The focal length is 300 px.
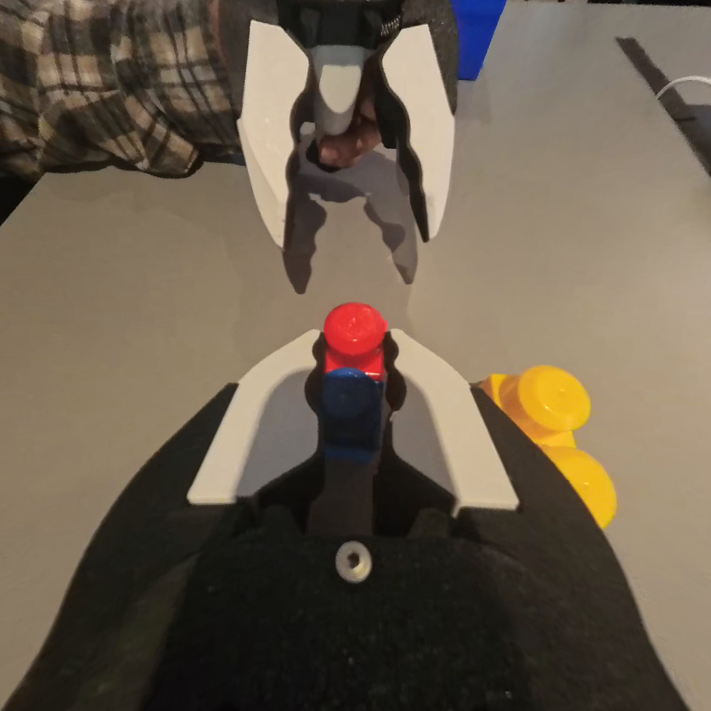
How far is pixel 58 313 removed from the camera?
19.8 centimetres

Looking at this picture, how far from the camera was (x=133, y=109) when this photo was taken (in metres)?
0.22

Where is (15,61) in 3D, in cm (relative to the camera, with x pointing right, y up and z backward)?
(-25.1, 21.7, -22.0)

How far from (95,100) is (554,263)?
0.36 metres

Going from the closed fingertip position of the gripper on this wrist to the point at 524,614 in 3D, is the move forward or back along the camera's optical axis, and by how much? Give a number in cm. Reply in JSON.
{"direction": "back", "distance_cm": 10.0}

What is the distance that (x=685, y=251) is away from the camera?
0.727 feet

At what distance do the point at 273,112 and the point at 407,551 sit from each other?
169 mm

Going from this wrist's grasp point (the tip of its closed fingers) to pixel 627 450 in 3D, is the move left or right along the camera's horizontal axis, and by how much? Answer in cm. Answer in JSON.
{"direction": "right", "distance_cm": 14.6}

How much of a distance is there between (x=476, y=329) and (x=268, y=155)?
0.15 m

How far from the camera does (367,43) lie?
14.5cm

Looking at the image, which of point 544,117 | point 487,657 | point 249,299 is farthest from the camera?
point 544,117

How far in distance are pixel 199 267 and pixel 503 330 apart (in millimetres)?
215

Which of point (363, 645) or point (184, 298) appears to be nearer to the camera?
point (363, 645)

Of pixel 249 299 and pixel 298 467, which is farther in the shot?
pixel 249 299

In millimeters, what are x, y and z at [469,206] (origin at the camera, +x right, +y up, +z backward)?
(93, 122, -244)

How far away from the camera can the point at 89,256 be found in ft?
0.72

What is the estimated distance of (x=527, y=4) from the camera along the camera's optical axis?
1.404 ft

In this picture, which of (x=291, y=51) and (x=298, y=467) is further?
(x=291, y=51)

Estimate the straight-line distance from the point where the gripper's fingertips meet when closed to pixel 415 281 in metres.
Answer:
0.09

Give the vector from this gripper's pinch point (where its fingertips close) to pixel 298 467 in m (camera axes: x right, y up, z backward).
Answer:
(-0.013, -0.035, 0.075)

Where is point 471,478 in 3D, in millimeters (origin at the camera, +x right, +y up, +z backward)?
(26, -28, -67)

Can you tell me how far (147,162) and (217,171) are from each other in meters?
0.06

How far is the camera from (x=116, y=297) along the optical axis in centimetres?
20.4

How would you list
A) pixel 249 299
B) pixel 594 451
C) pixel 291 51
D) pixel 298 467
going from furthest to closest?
pixel 249 299
pixel 594 451
pixel 291 51
pixel 298 467

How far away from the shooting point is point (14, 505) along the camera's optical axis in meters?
0.15

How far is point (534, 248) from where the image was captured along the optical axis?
0.22m
